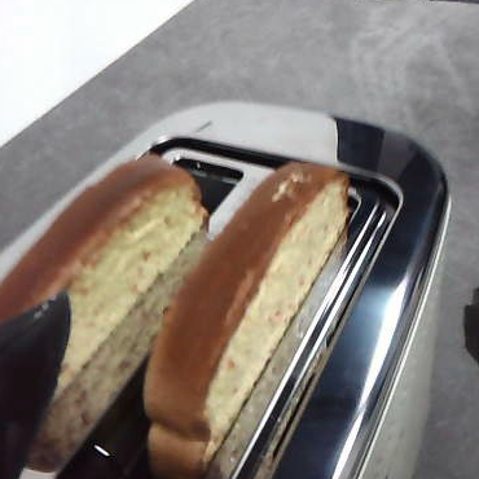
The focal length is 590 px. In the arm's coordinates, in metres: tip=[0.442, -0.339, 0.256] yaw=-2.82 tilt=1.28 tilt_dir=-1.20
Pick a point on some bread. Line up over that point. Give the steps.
Bread: pixel (237, 302)
Spot straight below the gripper: (299, 432)
Offset right in the picture ≈ -0.010 m
Offset up in the picture ≈ 0.014 m
Picture right, in the arm's axes = (cos(yaw), sin(yaw)) = (cos(-2.82), sin(-2.82)) = (-0.949, -0.316)
Picture up, in the arm's axes = (-sin(yaw), cos(yaw)) = (0.316, -0.949)
Move = offset right × picture right + offset up × picture up = -0.010 × (-0.949, -0.316) + 0.014 × (0.316, -0.949) = (0.014, -0.010) m
New position = tip + move = (0.442, -0.339) + (0.014, -0.010) = (0.456, -0.349) m
Length of the move = √(0.014² + (-0.010)²) = 0.017 m
Lined up before the move (within 0.02 m)? 0.017 < 0.02, so yes
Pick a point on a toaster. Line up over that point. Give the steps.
Toaster: pixel (329, 425)
Spot straight below the gripper: (299, 432)
Offset right in the picture ≈ 0.008 m
Offset up in the picture ≈ 0.003 m
Picture right, in the arm's axes = (cos(yaw), sin(yaw)) = (cos(-2.82), sin(-2.82)) = (-0.949, -0.316)
Picture up, in the arm's axes = (-sin(yaw), cos(yaw)) = (0.316, -0.949)
Move = offset right × picture right + offset up × picture up = 0.008 × (-0.949, -0.316) + 0.003 × (0.316, -0.949) = (-0.007, -0.005) m
New position = tip + move = (0.442, -0.339) + (-0.007, -0.005) = (0.435, -0.344) m
Length of the move = √((-0.007)² + (-0.005)²) = 0.009 m
Lined up before the move (within 0.02 m)? 0.009 < 0.02, so yes
